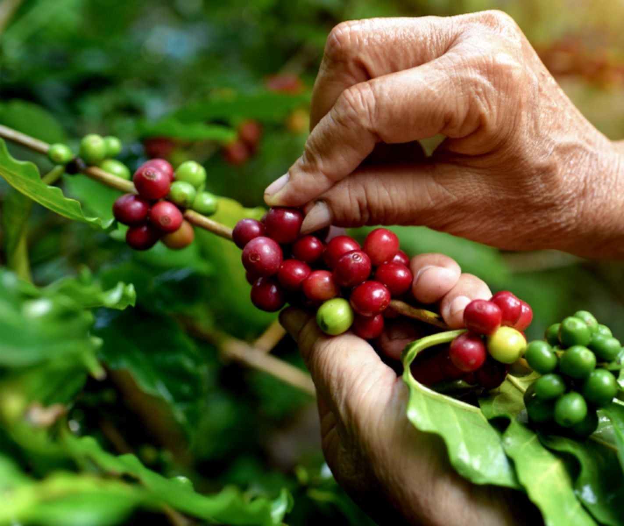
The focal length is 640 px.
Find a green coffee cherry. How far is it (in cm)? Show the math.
Pixel: (335, 316)
Endpoints: (322, 330), (347, 301)
Apparent size = sqrt((347 - 322)^2 + (330 - 301)^2) = 38 px
Real size ≈ 1.4 cm
Distance from the camera = focal length * real size / apparent size = 640 * 1.4 / 38 = 23.6 cm
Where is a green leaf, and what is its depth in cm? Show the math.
Pixel: (457, 425)
Endpoints: (405, 348), (501, 485)
Apparent size = sqrt((501 - 405)^2 + (485 - 348)^2) = 167 px
Real size ≈ 5.2 cm
Distance from the camera = focal length * real size / apparent size = 640 * 5.2 / 167 = 19.9 cm
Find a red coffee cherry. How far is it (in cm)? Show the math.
Pixel: (262, 256)
Endpoints: (242, 250), (281, 264)
Apparent size = sqrt((281 - 242)^2 + (264 - 250)^2) = 41 px
Real size ≈ 1.5 cm
Distance from the camera = focal length * real size / apparent size = 640 * 1.5 / 41 = 23.4 cm
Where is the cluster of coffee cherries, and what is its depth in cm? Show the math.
Pixel: (322, 272)
Endpoints: (234, 241), (401, 296)
Apparent size = sqrt((401 - 234)^2 + (296 - 241)^2) = 176 px
Real size ≈ 6.6 cm
Distance from the camera = focal length * real size / apparent size = 640 * 6.6 / 176 = 24.0 cm
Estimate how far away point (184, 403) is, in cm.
28.9
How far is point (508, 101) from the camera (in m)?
0.257
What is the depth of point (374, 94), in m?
0.243
